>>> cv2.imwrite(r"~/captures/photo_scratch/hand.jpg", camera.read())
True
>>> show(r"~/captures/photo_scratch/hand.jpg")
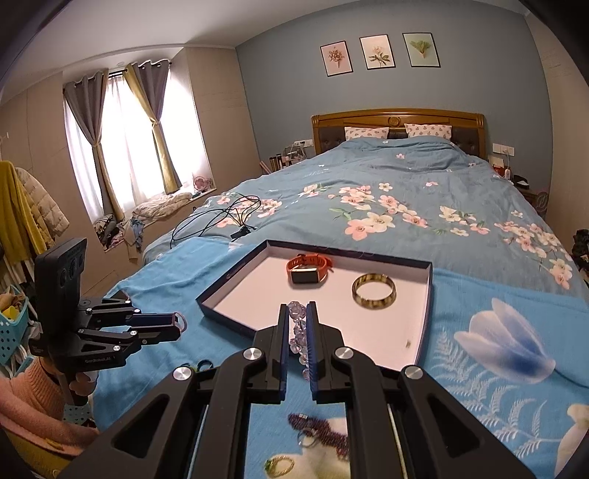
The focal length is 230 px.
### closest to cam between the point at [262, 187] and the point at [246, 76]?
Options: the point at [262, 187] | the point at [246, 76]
the point at [262, 187]

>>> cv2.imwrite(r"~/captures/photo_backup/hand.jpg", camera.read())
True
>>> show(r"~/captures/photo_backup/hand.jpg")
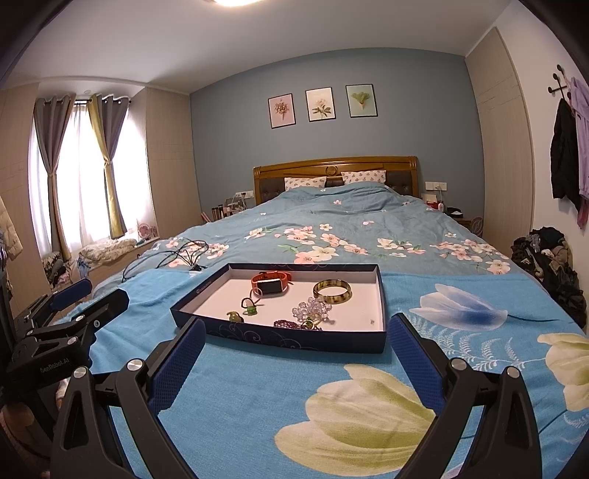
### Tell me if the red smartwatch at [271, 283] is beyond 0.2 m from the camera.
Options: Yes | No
Yes

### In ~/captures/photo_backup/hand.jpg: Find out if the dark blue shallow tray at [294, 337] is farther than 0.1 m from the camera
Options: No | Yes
Yes

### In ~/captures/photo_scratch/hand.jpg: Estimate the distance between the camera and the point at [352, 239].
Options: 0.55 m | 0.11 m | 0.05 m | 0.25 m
0.55 m

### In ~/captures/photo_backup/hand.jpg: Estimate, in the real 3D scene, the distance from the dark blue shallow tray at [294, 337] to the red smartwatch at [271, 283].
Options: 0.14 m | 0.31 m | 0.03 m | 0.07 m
0.14 m

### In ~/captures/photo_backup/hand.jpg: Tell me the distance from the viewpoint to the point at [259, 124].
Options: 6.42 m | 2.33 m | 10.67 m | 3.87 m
2.33 m

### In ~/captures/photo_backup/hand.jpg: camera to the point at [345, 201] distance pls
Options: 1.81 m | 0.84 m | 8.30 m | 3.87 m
1.81 m

